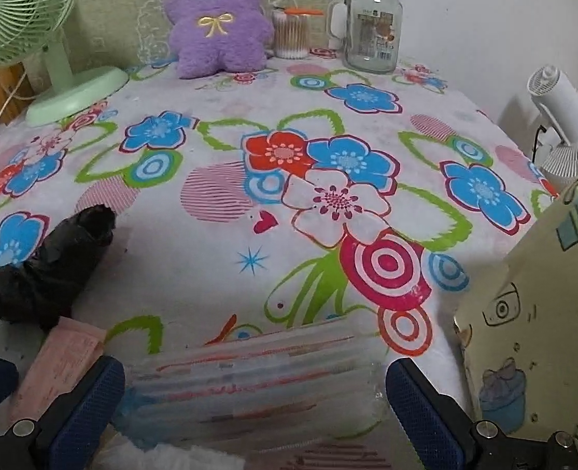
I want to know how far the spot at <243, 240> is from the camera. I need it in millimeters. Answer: Close to 178 mm.
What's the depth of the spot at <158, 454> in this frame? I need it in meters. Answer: The spot at <158, 454> sits about 0.084 m away.
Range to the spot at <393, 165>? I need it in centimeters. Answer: Roughly 23.5 cm from the viewpoint.
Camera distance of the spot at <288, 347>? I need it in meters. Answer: 0.120 m.
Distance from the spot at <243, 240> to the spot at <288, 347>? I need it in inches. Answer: Just about 3.0 in.
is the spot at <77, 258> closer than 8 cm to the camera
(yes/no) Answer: No
